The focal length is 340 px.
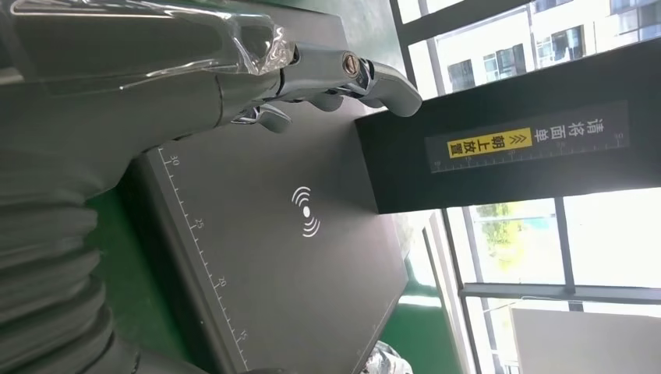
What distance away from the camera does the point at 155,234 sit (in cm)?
22.7

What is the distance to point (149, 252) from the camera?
23.1 cm

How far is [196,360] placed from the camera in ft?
0.815
